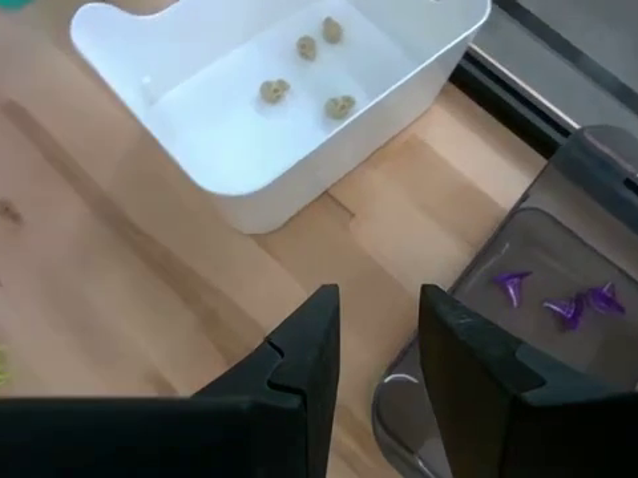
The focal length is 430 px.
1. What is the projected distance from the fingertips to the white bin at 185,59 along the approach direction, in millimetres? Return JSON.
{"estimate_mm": 207}
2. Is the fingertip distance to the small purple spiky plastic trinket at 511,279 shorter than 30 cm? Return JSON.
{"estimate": true}
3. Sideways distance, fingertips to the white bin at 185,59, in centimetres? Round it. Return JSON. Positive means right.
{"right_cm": -12}
